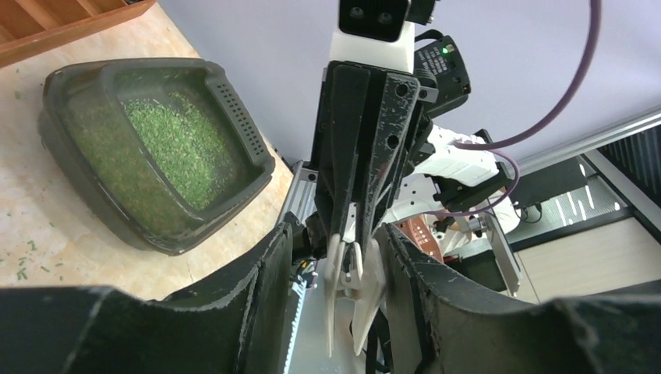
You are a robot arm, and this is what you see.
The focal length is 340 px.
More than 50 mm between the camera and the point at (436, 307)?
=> Yes.
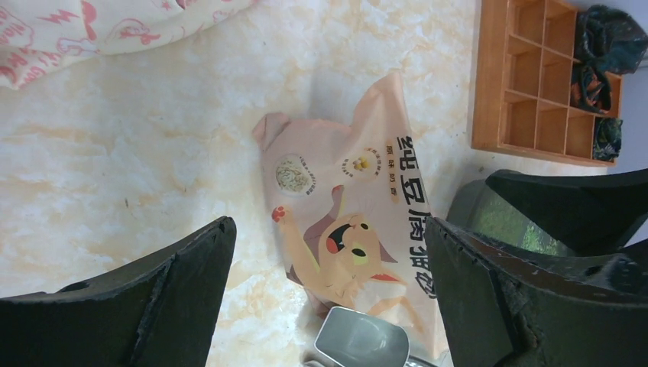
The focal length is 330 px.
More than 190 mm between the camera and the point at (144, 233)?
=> Yes.
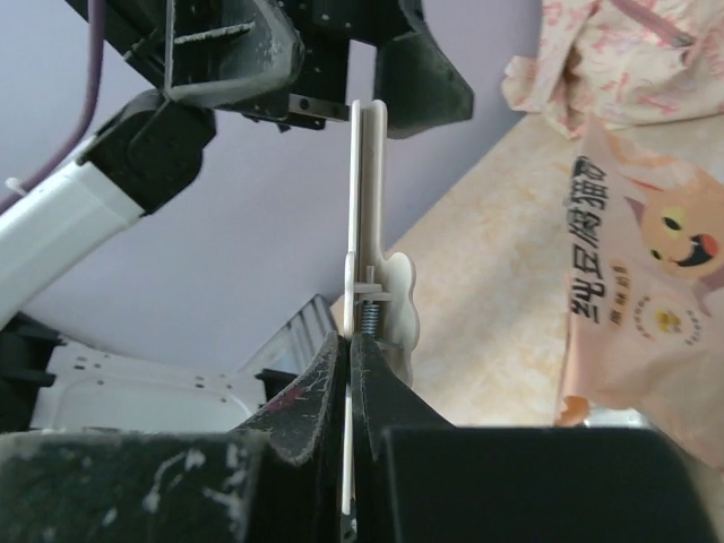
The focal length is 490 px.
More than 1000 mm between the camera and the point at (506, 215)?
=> No.
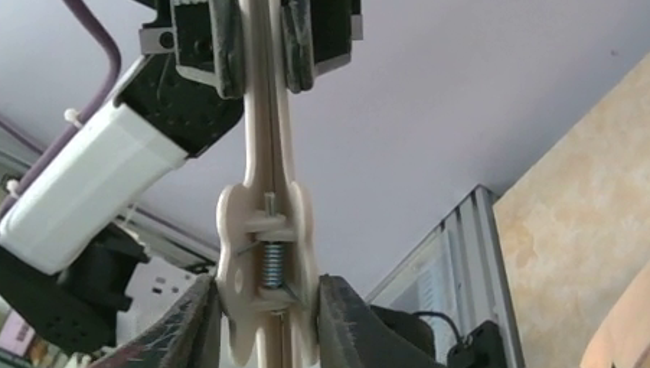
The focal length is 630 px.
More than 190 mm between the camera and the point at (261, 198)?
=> No.
